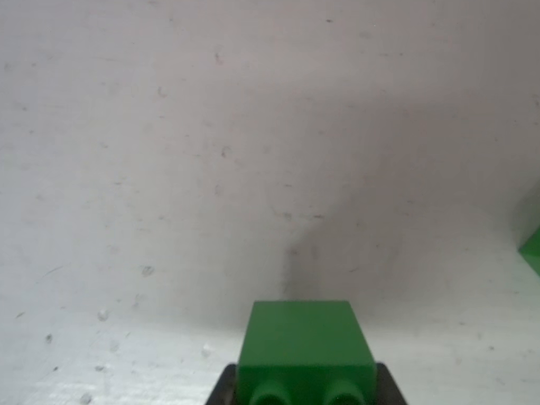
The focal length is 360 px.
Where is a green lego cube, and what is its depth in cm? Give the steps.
Location: (306, 365)
Edge pixels: (237, 401), (374, 401)
Size in the image = 374 - 237 = 137 px
True size ≈ 3.2 cm
Depth = focal length × true size / size in the image = 360 × 3.2 / 137 = 8.4 cm
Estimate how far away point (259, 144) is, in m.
0.14
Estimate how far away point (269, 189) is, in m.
0.14
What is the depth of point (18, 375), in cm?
12.7
